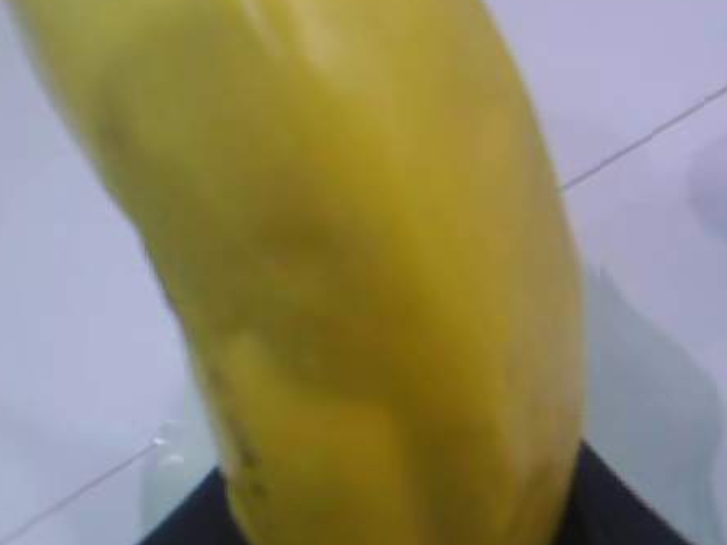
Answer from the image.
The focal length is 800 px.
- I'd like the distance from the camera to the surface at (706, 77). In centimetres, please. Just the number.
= 42.9
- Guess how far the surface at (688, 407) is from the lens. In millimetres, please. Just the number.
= 325
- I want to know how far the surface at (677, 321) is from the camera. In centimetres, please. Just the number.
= 34.9
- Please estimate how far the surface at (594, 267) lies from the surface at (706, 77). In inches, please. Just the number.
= 5.5
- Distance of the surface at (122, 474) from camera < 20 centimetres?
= nope
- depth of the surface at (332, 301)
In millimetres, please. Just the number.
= 68
